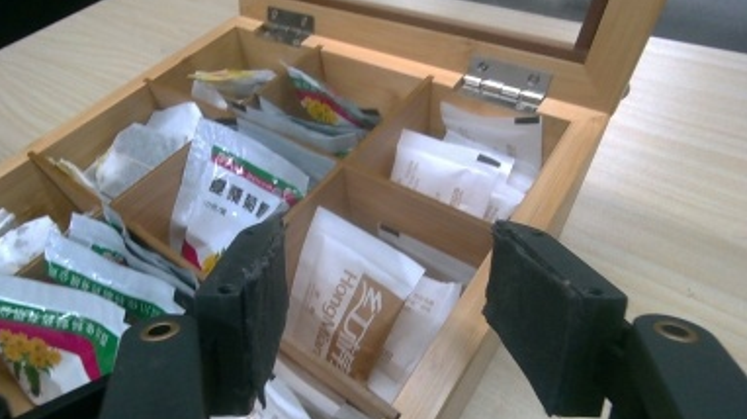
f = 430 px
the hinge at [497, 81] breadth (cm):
1.7
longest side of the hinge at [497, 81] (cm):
3.6
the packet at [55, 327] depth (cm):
14.6
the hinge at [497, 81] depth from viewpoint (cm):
19.6
